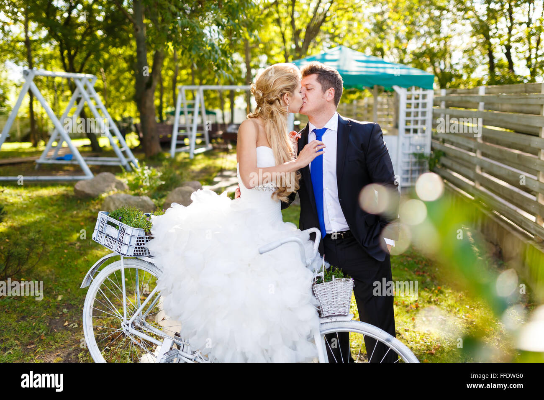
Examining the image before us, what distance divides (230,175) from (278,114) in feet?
30.7

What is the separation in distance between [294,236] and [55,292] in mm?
3539

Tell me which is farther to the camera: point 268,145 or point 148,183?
point 148,183

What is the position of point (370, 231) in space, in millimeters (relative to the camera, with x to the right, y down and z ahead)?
(613, 195, 2785)

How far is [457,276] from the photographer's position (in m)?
5.57

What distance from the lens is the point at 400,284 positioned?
518 centimetres

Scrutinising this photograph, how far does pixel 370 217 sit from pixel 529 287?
332cm

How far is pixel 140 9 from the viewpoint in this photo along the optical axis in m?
12.2

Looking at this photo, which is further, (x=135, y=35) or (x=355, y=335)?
(x=135, y=35)

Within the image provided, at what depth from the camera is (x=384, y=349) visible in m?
2.73

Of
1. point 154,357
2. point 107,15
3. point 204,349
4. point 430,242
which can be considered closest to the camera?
point 204,349

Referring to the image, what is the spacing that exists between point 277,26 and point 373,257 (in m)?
23.7

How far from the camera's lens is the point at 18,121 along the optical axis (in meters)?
27.0

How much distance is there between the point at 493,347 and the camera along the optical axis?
154 inches

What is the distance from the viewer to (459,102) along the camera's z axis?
29.9 feet

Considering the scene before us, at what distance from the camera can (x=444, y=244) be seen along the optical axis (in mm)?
6621

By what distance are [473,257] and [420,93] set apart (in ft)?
21.0

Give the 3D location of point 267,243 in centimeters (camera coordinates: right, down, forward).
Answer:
(-3, 25, 257)

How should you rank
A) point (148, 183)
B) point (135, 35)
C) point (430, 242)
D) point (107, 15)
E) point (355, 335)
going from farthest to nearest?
point (107, 15)
point (135, 35)
point (148, 183)
point (430, 242)
point (355, 335)

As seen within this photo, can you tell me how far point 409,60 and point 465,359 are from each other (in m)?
18.8

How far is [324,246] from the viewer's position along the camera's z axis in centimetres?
291

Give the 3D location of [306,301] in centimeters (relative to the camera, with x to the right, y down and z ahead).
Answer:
(18, 54, 238)

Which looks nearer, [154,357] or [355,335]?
[154,357]
